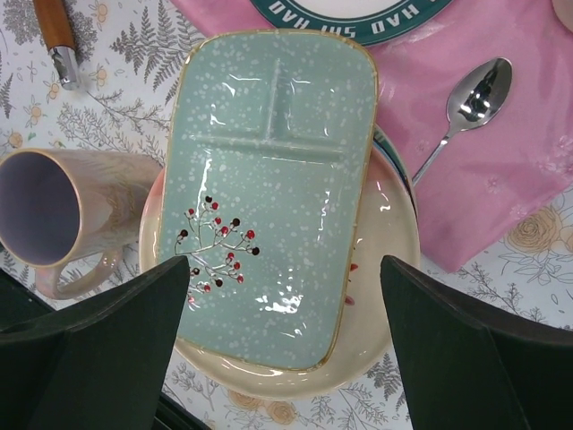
For someone being photographed and looking back at this camera, is the lilac mug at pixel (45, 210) on their right or left?
A. right
B. left
A
Suppose a fan blew on the lilac mug from the side that faces away from the centre of the picture. Which way would it get pushed, right or left?
A. left
B. right
B
